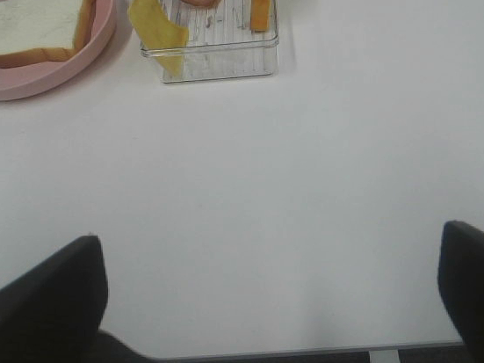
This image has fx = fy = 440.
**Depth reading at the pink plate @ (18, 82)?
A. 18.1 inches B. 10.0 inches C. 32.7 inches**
A

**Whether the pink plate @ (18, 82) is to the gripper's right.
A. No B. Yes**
A

